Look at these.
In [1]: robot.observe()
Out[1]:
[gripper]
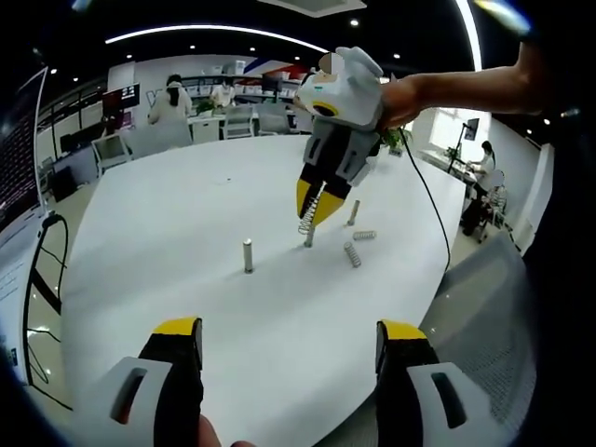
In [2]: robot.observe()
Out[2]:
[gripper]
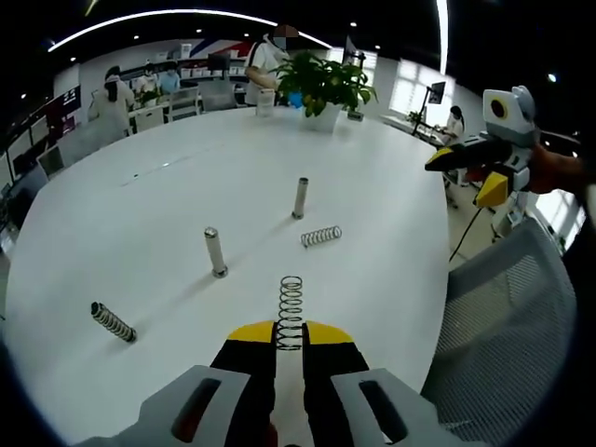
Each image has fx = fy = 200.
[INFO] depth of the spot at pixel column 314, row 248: 23 cm
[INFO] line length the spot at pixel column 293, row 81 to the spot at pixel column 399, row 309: 74 cm
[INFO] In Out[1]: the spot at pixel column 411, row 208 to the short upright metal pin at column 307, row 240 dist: 43 cm
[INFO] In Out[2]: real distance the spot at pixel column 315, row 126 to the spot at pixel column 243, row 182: 51 cm
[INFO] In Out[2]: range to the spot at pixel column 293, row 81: 56 cm
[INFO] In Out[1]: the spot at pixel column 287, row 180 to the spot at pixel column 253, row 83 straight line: 578 cm
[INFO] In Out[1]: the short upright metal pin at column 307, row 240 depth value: 35 cm
